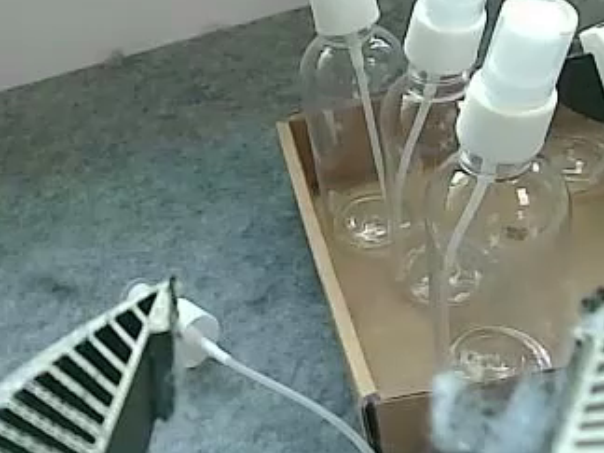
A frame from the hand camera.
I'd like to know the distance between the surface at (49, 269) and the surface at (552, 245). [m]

I'd say 0.226m.

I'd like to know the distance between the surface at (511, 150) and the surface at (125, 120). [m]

I'd say 0.281m.

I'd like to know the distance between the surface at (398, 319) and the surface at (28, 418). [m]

I'd say 0.243m.

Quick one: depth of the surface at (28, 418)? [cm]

About 9.8cm.

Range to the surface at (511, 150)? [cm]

Its depth is about 22.2cm.

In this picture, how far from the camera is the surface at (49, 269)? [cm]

38.0cm or so.

